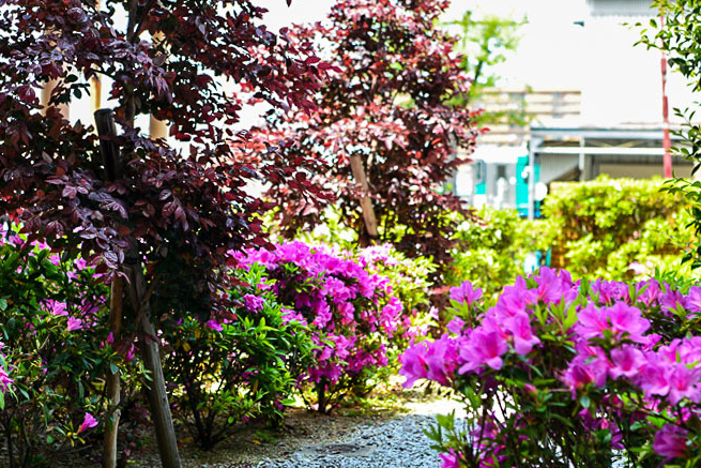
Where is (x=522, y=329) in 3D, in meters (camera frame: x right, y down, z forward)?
(0.38, 0.21, 1.95)

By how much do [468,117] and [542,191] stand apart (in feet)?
29.6

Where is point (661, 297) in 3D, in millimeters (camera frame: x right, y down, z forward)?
(897, 182, 2532)

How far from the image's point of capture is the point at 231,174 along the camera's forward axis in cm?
383

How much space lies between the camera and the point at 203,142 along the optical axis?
405 centimetres

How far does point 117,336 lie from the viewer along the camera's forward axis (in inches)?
152

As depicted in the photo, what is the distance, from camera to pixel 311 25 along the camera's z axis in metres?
7.92

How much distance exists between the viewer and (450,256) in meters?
8.13

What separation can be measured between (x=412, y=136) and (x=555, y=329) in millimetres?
5830

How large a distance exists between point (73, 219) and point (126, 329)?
77 cm

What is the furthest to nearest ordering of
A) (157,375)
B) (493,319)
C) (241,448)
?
(241,448) → (157,375) → (493,319)

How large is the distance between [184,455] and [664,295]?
296 cm

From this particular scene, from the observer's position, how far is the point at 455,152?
8.15 metres

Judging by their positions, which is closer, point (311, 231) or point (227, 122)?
point (227, 122)

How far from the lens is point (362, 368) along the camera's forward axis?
246 inches

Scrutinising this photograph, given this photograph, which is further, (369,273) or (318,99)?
(318,99)

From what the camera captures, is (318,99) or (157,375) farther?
(318,99)

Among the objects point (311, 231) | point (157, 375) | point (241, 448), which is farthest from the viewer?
point (311, 231)

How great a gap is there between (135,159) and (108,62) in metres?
0.42

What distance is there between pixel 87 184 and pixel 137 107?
71cm

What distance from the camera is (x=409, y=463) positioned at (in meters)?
4.73

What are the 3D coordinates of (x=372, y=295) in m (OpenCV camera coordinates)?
(0.16, 0.44, 6.27)

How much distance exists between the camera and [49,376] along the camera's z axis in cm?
358
